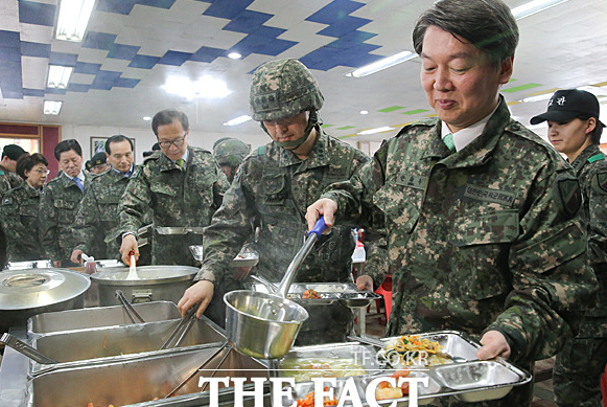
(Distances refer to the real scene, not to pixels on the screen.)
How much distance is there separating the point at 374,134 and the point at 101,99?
8300mm

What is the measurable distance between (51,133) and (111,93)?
440 centimetres

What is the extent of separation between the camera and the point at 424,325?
46.1 inches

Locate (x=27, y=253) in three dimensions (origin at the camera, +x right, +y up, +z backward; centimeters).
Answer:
(-319, -58, -525)

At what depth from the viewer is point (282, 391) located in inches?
30.6

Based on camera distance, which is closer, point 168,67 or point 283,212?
point 283,212

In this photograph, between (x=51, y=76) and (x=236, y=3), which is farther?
(x=51, y=76)

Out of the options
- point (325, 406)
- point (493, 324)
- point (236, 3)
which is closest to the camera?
point (325, 406)

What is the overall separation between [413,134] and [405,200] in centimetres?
22

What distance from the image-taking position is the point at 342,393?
749mm

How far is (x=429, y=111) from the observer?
427 inches

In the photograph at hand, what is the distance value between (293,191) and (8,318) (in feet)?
3.60

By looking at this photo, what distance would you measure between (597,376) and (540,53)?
18.8 feet

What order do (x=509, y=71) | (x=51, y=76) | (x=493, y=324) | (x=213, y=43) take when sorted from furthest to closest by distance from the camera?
(x=51, y=76) → (x=213, y=43) → (x=509, y=71) → (x=493, y=324)

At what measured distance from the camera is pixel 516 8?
4900 millimetres

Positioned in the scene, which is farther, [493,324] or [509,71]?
[509,71]

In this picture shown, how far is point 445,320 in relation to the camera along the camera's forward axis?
3.73ft

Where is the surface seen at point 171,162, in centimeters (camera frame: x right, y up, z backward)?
(-85, 26, -290)

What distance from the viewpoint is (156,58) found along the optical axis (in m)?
6.42

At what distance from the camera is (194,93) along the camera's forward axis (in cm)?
837

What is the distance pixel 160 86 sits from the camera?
7.79m

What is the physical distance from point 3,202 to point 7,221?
218mm

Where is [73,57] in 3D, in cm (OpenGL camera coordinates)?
(-326, 208, -644)
